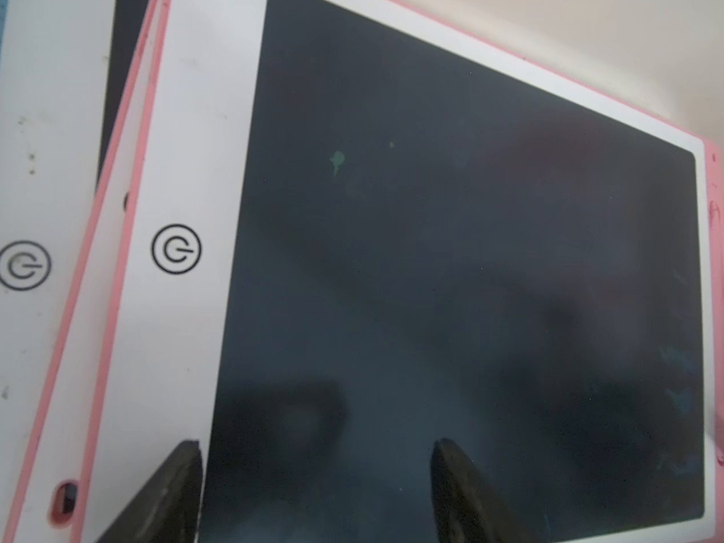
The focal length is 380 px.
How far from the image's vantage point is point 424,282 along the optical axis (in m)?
0.13

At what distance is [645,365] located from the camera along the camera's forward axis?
0.18m

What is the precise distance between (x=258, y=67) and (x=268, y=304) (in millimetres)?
65

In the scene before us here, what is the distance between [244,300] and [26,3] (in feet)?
0.33

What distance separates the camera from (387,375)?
125 mm

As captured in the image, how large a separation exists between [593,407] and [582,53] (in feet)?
0.47

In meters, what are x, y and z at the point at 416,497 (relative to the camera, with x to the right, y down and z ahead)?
(0.016, 0.066, 0.128)

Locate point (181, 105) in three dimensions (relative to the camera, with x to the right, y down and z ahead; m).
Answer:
(-0.050, -0.043, 0.098)

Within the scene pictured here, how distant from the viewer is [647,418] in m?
0.18

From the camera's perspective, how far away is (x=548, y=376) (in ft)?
0.51

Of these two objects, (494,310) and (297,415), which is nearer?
(297,415)

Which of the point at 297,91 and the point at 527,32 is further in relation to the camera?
the point at 527,32

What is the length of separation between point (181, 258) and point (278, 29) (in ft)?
0.23

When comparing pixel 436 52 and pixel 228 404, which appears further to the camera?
pixel 436 52

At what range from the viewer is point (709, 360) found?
20.6 cm

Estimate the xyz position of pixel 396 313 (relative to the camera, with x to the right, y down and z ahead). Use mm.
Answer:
(10, 12, 127)

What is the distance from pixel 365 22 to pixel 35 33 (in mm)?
99

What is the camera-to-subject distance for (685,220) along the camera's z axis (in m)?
0.20

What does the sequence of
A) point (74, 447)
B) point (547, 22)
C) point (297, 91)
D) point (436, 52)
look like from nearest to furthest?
point (74, 447) < point (297, 91) < point (436, 52) < point (547, 22)

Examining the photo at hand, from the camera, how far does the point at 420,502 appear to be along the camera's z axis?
0.421 feet

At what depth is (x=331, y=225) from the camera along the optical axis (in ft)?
0.38

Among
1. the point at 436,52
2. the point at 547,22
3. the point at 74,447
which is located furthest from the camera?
the point at 547,22

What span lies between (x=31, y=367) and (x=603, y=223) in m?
0.21
